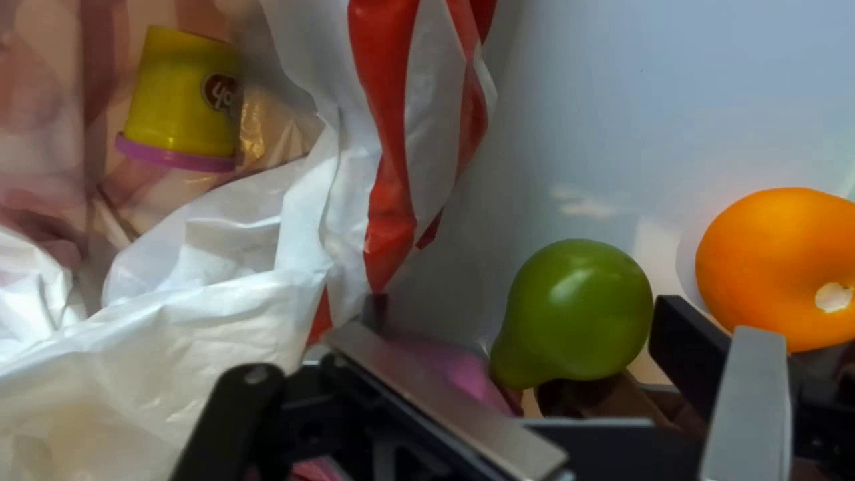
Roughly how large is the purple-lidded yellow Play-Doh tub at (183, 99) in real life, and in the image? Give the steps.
Actual size ≈ 5.7 cm
Edges: (172, 167), (203, 36)
Apparent size = √((203 − 172)² + (167 − 36)²) = 135 px
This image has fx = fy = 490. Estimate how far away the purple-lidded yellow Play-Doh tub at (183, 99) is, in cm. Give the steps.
Distance = focal length × actual size / apparent size = 490 × 5.7 / 135 = 20.7 cm
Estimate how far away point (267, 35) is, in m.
0.217
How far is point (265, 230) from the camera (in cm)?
20.7
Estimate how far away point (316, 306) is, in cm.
19.3
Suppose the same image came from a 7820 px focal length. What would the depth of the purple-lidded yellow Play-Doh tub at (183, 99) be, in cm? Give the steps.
Distance = focal length × actual size / apparent size = 7820 × 5.7 / 135 = 330.2 cm
